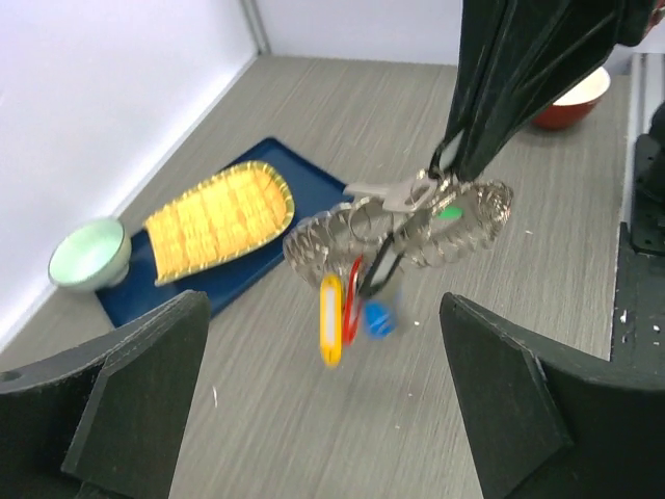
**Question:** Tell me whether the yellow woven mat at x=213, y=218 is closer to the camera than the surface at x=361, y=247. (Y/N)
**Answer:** N

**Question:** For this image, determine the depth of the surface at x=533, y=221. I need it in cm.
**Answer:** ~50.9 centimetres

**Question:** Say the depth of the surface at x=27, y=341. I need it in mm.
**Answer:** ~548 millimetres

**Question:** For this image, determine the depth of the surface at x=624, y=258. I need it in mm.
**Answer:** ~458 millimetres

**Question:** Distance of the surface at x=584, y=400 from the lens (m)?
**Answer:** ~0.067 metres

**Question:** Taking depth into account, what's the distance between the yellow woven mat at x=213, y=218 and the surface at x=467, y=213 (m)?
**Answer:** ~0.470 metres

